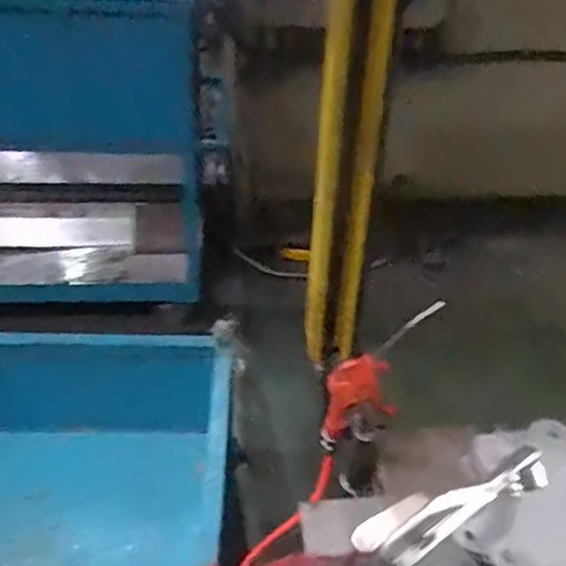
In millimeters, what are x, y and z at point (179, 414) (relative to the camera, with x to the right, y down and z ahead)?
(-280, 354, 1682)

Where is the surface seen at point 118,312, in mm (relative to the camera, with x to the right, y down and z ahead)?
(-626, 110, 2352)

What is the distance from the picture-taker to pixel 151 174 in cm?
270.6

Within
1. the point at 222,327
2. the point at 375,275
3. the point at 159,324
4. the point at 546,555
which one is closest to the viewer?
the point at 546,555

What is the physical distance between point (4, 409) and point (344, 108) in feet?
4.741

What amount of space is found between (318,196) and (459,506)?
1.218 feet

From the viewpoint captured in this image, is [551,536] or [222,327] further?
[222,327]

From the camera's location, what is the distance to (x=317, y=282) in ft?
2.397

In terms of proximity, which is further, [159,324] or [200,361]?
[159,324]

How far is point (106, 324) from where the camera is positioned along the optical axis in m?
2.355

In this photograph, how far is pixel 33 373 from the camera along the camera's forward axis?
5.385 feet

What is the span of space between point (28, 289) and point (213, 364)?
3.230ft

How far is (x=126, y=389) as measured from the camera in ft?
5.523

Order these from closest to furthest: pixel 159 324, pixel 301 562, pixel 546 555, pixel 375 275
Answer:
pixel 301 562, pixel 546 555, pixel 159 324, pixel 375 275

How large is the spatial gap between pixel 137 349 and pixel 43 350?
0.238m

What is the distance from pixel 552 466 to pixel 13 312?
2.064 metres

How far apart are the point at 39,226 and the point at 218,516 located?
1.760m

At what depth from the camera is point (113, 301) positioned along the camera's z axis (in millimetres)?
2378

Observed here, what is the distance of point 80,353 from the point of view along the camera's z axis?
5.382 ft

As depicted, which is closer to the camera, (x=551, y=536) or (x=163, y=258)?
(x=551, y=536)

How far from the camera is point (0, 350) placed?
63.02 inches

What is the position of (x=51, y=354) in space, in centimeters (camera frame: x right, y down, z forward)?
(-60.4, 18.4, 161.8)

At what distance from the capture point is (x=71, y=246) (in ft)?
8.558
